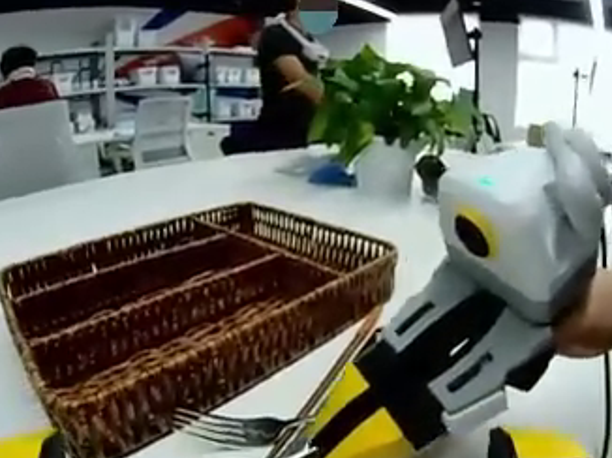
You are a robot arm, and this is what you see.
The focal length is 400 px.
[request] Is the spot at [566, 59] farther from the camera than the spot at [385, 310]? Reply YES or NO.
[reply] YES.
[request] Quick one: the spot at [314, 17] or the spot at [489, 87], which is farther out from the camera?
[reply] The spot at [489, 87].
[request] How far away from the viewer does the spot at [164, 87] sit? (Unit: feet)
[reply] Roughly 14.7 ft.
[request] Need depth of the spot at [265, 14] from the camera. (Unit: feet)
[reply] Roughly 17.1 ft.
